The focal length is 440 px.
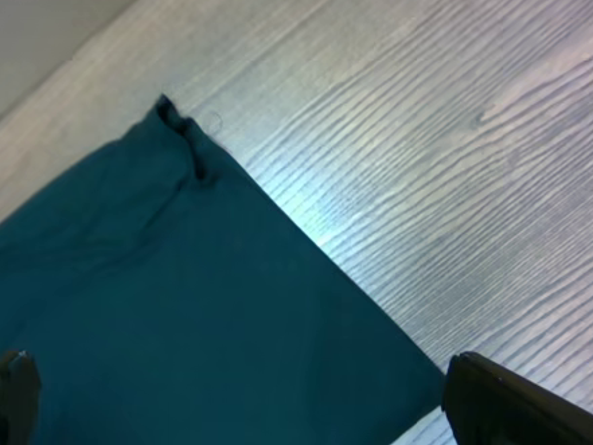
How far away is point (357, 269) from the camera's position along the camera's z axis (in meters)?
0.451

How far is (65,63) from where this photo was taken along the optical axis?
0.514m

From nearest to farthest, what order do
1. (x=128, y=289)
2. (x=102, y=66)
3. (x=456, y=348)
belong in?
(x=456, y=348) < (x=128, y=289) < (x=102, y=66)

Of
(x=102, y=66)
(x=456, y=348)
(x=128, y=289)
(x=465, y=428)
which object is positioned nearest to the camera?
(x=465, y=428)

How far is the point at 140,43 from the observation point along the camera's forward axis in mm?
506

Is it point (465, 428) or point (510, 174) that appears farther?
point (510, 174)

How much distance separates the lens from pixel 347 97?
0.473 m

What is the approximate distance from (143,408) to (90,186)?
0.255m

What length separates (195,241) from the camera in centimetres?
47.0

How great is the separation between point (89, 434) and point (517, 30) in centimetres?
61.9

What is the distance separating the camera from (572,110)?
44.9 cm

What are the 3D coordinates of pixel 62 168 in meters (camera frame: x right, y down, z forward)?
(-0.284, -0.065, 0.497)

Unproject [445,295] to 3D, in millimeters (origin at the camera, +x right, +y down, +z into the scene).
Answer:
(141, 70, 441)

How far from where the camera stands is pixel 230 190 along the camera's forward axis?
18.57 inches

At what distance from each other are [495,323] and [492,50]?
0.887 ft

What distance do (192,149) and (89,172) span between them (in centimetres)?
13.1

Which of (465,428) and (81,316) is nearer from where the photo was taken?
(465,428)

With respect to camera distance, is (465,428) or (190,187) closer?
(465,428)

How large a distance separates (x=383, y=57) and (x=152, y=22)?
27.7 cm

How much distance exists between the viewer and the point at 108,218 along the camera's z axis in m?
0.478

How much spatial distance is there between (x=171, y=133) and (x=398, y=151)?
241mm

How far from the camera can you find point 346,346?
0.443 m

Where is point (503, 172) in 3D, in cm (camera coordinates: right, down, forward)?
(19.8, -4.8, 44.9)
